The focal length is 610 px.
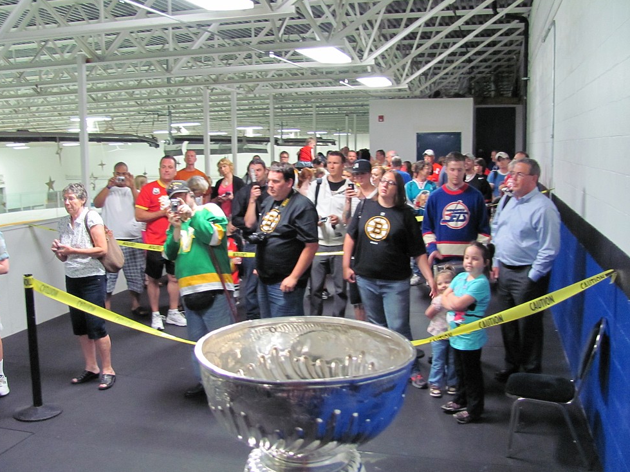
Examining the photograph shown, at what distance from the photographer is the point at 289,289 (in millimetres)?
4015

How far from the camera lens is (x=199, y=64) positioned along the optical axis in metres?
15.2

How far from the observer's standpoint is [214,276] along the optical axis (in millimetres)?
3969

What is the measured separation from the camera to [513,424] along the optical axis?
10.8ft

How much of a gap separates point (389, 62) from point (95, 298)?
11857 millimetres

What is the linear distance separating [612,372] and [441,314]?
1.31 m

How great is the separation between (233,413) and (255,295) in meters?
4.04

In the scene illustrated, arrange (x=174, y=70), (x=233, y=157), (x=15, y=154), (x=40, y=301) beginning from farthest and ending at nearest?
1. (x=233, y=157)
2. (x=174, y=70)
3. (x=15, y=154)
4. (x=40, y=301)

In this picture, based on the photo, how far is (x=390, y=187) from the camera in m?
4.08

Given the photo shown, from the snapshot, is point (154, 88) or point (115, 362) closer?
point (115, 362)

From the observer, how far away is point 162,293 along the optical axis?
731 centimetres

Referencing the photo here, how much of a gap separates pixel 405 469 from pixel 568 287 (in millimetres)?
1341

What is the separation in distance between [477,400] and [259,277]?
163cm

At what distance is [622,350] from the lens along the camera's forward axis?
8.94ft

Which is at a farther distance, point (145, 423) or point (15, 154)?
point (15, 154)

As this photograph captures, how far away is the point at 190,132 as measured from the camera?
34.4 metres

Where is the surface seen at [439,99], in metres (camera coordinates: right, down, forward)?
(3.56, -3.91, 17.32)

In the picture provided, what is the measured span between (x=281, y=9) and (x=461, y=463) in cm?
486

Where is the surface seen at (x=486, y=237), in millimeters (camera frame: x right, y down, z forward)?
(1315, 12, 4644)

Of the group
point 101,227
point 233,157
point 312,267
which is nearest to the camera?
point 101,227

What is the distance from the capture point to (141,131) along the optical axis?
30.9 metres

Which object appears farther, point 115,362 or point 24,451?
point 115,362

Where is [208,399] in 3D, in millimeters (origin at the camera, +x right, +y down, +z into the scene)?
(-225, 347, 1283)
